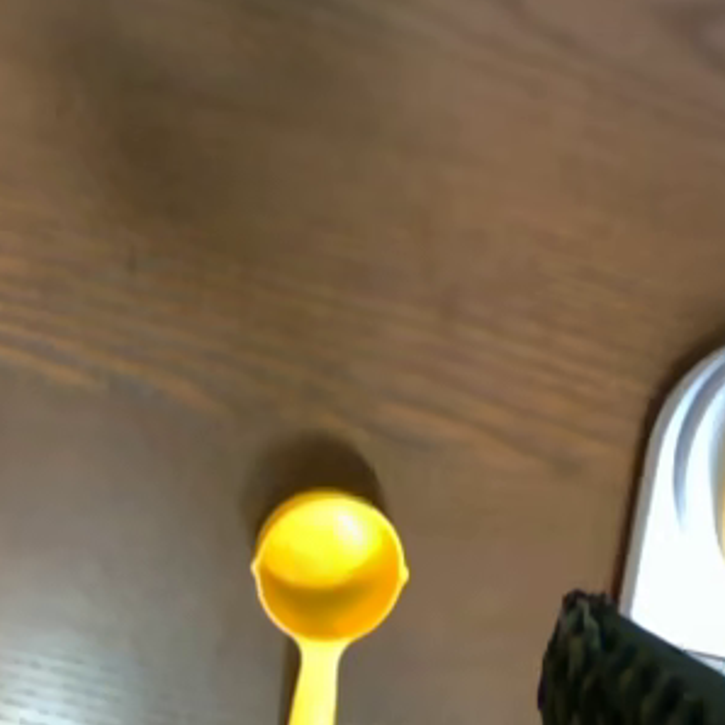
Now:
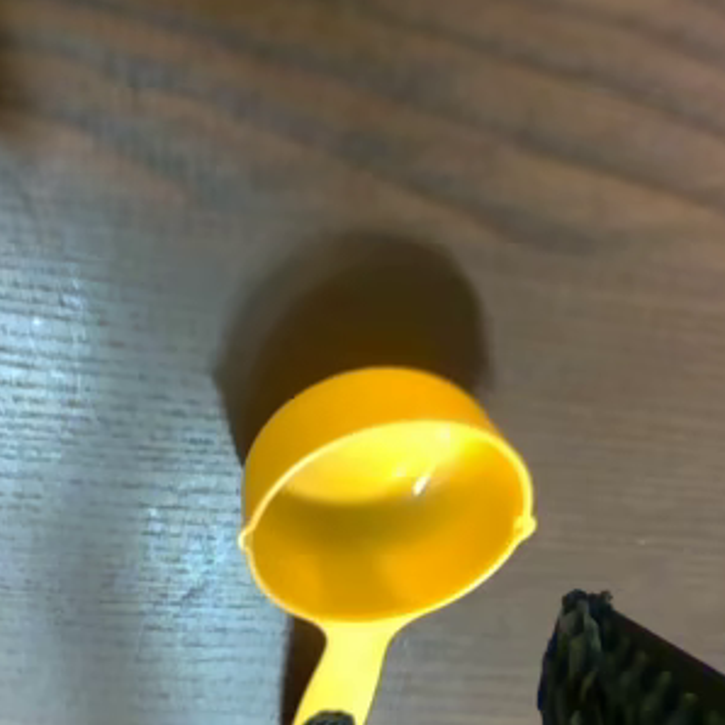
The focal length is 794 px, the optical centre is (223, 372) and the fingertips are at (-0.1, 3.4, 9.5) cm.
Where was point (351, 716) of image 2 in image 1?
out of view
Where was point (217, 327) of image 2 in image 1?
[240, 476]
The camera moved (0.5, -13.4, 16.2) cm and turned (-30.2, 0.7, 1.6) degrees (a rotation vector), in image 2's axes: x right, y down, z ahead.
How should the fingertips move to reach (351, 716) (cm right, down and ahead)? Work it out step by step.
Match in image 1: out of view, so can't triangulate
Depth by eye: about 22.6 cm
Right of the camera = (x - centre x) * depth / focal length = (351 - 223) * 22.6 / 794 = 3.6 cm
Down from the camera = (y - centre y) * depth / focal length = (716 - 372) * 22.6 / 794 = 9.8 cm
From the fingertips = (right, down, depth) - fingertips = (3.6, 9.8, 22.6) - (-0.1, 3.4, 9.5) = (3.7, 6.4, 13.1) cm
Is that point where the fingertips would close? no
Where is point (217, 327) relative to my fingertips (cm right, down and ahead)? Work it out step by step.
Match in image 1: (240, 476)
Lens distortion: small
Without the rotation = (240, 476) rotated by (30.2, -0.7, -1.6) degrees = (228, 39)
Disparity in y = 39 - 327 = -288 px
Pixels from centre = 39 - 372 = -333 px
Depth = (focal length * move down - pixels from centre * move ahead) / disparity = (794 * (-13.4) - (-333) * 16.2) / (-288) = (-10639.6 - (-5394.6)) / (-288) = -5245 / (-288) = 18.2 cm
Right of the camera = (x - centre x) * depth / focal length = (217 - 223) * 18.2 / 794 = -0.1 cm
Down from the camera = (y - centre y) * depth / focal length = (327 - 372) * 18.2 / 794 = -1.0 cm
From the fingertips = (right, down, depth) - fingertips = (-0.1, -1.0, 18.2) - (-0.1, 3.4, 9.5) = (0.0, -4.4, 8.7) cm
Is that point where the fingertips would close? no
